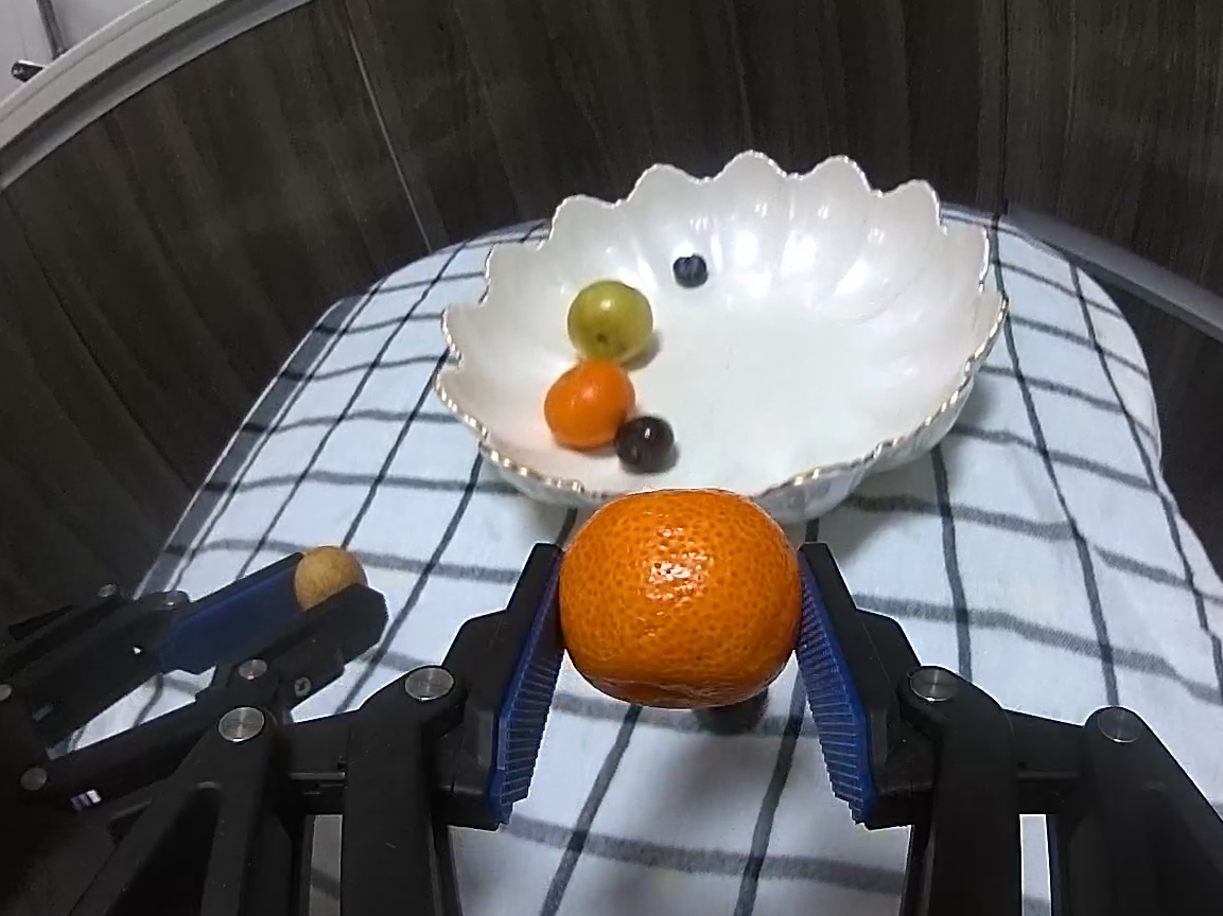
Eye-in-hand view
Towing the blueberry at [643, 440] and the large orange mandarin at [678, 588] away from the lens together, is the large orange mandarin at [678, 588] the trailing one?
Yes.
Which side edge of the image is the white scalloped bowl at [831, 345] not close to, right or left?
Left.
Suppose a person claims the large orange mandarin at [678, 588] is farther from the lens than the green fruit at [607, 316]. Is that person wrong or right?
Wrong.
